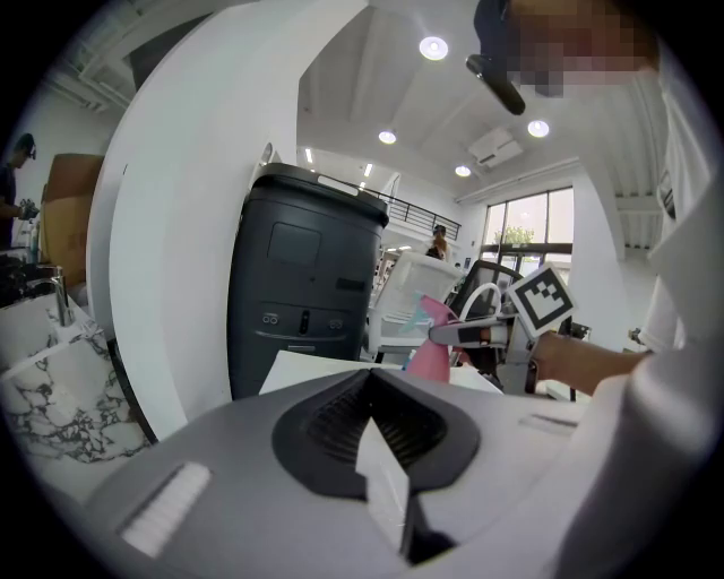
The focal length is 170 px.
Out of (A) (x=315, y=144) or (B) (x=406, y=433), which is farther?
(A) (x=315, y=144)

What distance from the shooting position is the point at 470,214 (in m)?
5.93

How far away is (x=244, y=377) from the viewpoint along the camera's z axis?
0.50 metres

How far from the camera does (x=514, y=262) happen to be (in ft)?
14.59

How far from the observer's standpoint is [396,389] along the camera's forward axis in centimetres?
8.3

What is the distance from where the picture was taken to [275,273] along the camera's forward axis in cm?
49.7

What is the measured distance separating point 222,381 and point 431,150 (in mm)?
6723

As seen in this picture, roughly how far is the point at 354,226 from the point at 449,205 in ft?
23.59

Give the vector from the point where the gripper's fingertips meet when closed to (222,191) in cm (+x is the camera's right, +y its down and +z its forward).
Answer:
(-33.1, -27.4, 18.0)

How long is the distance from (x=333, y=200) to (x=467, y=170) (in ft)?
21.20

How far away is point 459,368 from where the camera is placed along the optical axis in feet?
1.86

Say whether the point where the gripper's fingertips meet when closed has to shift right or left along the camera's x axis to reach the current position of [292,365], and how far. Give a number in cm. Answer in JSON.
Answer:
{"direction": "left", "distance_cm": 19.3}

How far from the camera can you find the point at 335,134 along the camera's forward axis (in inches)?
163.65

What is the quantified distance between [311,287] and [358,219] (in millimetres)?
288

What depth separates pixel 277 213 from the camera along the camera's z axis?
46.9cm

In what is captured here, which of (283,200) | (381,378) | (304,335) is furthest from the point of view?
(304,335)

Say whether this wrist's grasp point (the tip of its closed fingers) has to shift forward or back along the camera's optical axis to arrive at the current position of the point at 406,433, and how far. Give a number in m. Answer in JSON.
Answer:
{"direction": "back", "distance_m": 0.038}

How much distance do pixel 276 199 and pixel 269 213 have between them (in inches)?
1.88

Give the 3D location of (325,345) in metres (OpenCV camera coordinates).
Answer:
(-0.148, 0.216, 0.617)

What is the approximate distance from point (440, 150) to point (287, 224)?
6222 mm

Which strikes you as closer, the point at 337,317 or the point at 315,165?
the point at 337,317

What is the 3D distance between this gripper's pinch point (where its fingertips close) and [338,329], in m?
0.54

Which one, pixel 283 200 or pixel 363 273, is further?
pixel 363 273

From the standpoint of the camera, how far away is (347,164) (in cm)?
502.8

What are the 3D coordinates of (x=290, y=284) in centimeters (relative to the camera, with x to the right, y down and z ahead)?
(-23.8, -1.3, 52.1)

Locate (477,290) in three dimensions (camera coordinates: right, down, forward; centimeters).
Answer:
(31.4, 0.4, 42.3)

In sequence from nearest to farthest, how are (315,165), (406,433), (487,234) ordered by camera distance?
(406,433) < (315,165) < (487,234)
